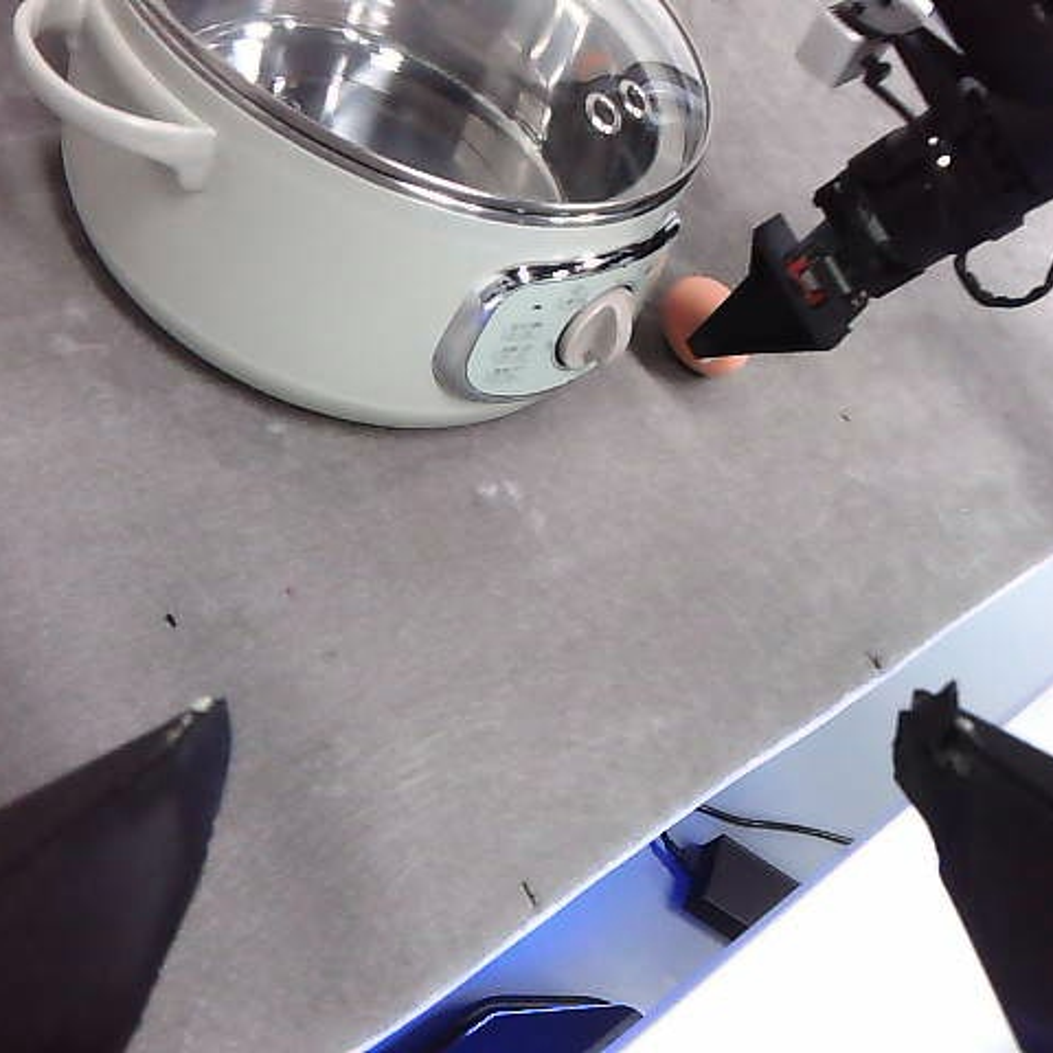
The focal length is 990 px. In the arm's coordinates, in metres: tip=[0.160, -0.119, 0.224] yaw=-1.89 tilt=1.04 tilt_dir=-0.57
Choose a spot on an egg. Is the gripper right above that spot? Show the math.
Egg: pixel (692, 297)
Going straight down, the gripper lands at: (281, 1027)
Offset right in the image ≈ 0.151 m
Offset up in the image ≈ 0.354 m
Image right, in the arm's axes = (cos(yaw), sin(yaw)) = (cos(-1.89), sin(-1.89)) = (-0.314, -0.949)
Image up, in the arm's axes = (-sin(yaw), cos(yaw)) = (0.949, -0.314)
Move = offset right · image right + offset up · image up = 0.151 · (-0.314, -0.949) + 0.354 · (0.949, -0.314) = (0.289, -0.254) m
Goal = tip + move = (0.160, -0.119) + (0.289, -0.254) = (0.449, -0.373) m
Length of the move = √(0.289² + (-0.254)²) = 0.385 m
Lined up (within 0.02 m)? 0.385 ≥ 0.02, so no
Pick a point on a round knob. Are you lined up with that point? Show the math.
Round knob: pixel (593, 338)
Going straight down, the gripper lands at: (281, 1027)
Offset right in the image ≈ 0.068 m
Offset up in the image ≈ 0.235 m
Image right, in the arm's axes = (cos(yaw), sin(yaw)) = (cos(-1.89), sin(-1.89)) = (-0.314, -0.949)
Image up, in the arm's axes = (-sin(yaw), cos(yaw)) = (0.949, -0.314)
Move = offset right · image right + offset up · image up = 0.068 · (-0.314, -0.949) + 0.235 · (0.949, -0.314) = (0.202, -0.138) m
Goal = tip + move = (0.160, -0.119) + (0.202, -0.138) = (0.362, -0.257) m
Length of the move = √(0.202² + (-0.138)²) = 0.245 m
Lined up (within 0.02 m)? 0.245 ≥ 0.02, so no
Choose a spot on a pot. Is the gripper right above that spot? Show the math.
Pot: pixel (393, 209)
Going straight down, the gripper lands at: (281, 1027)
Offset right in the image ≈ -0.022 m (as if seen from straight overhead; perspective puts the point's pixel right of the landing spot)
Offset up in the image ≈ 0.214 m
Image right, in the arm's axes = (cos(yaw), sin(yaw)) = (cos(-1.89), sin(-1.89)) = (-0.314, -0.949)
Image up, in the arm's axes = (-sin(yaw), cos(yaw)) = (0.949, -0.314)
Move = offset right · image right + offset up · image up = -0.022 · (-0.314, -0.949) + 0.214 · (0.949, -0.314) = (0.210, -0.046) m
Goal = tip + move = (0.160, -0.119) + (0.210, -0.046) = (0.370, -0.165) m
Length of the move = √(0.210² + (-0.046)²) = 0.215 m
Lined up (within 0.02 m)? 0.215 ≥ 0.02, so no
